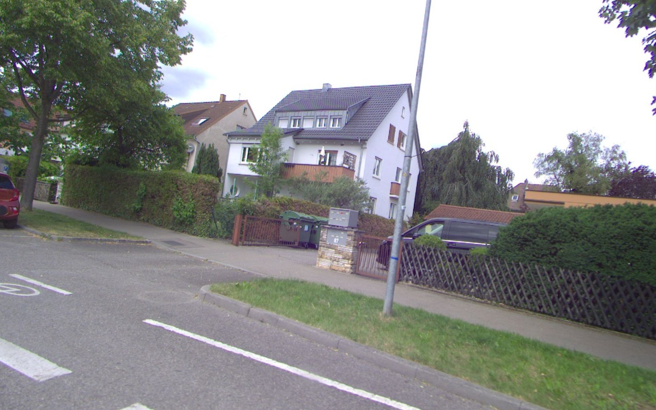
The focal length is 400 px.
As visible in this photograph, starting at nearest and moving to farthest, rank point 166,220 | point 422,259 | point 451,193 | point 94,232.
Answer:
point 422,259 → point 94,232 → point 166,220 → point 451,193

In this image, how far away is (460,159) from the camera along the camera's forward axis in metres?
36.1

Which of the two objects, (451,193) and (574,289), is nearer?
(574,289)

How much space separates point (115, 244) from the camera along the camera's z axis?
1106cm

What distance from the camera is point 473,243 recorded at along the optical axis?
1087 cm

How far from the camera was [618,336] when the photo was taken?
259 inches

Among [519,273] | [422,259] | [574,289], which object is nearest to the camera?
[574,289]

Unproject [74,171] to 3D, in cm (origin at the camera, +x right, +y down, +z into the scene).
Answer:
(-1232, -155, 2014)

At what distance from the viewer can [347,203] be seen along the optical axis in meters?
24.7

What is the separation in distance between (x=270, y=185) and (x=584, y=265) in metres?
21.5

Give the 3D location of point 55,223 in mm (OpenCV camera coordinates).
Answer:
(-8683, 582, 13207)

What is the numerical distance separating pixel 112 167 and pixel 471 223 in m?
23.3

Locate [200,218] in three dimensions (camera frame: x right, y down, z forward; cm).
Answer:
(-438, 44, 1405)

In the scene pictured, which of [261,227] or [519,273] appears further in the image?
[261,227]

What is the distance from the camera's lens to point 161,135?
19.0 m

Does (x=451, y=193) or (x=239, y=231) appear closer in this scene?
(x=239, y=231)

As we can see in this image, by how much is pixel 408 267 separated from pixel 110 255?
6.77 meters

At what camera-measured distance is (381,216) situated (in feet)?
97.4

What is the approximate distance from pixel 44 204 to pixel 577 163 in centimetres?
3636

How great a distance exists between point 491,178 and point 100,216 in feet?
107

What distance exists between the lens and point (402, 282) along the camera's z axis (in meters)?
9.32

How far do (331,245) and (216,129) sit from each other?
99.9 feet

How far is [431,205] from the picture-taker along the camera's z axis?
35.9 meters
